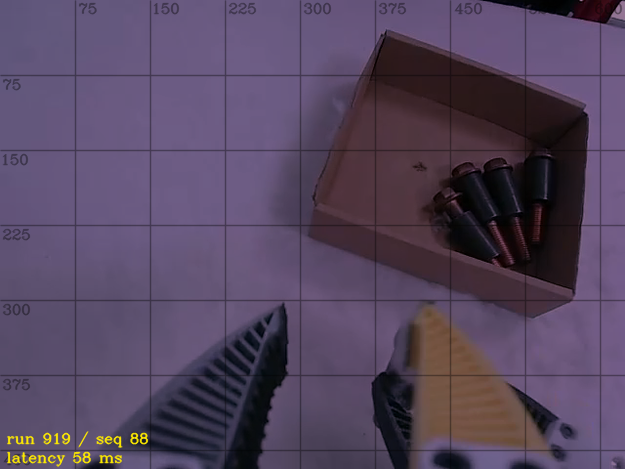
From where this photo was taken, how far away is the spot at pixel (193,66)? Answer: around 345mm
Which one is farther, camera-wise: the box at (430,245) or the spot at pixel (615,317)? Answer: the spot at pixel (615,317)
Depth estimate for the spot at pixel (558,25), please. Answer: around 428mm
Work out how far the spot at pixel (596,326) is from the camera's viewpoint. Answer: around 284mm
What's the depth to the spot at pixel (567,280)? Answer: around 255mm
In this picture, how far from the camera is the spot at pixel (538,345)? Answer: around 274mm
